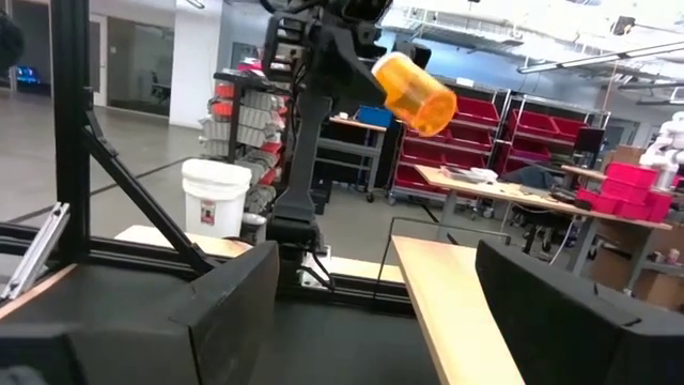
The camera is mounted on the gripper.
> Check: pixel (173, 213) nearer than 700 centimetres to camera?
yes
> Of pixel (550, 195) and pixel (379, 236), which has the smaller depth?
pixel (550, 195)
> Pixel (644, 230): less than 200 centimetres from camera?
no
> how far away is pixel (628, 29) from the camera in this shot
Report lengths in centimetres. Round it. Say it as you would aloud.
four hundred eleven centimetres
